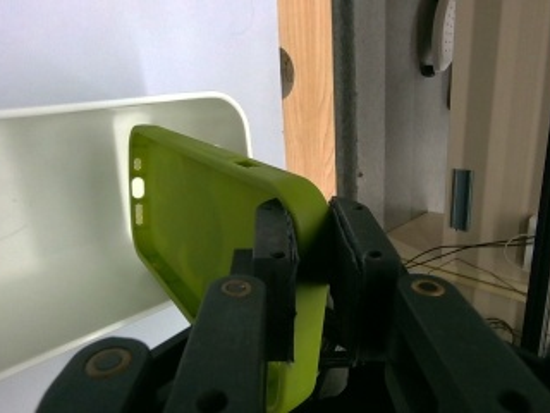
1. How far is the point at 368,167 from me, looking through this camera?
1.527m
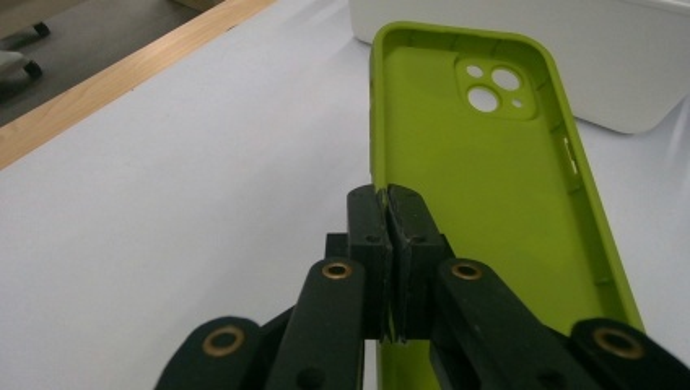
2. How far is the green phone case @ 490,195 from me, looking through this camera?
0.106m
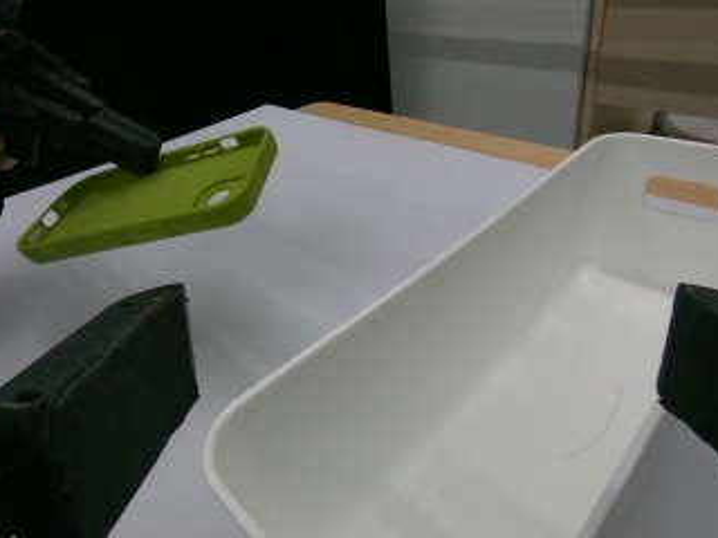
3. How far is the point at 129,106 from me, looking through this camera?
1.065m
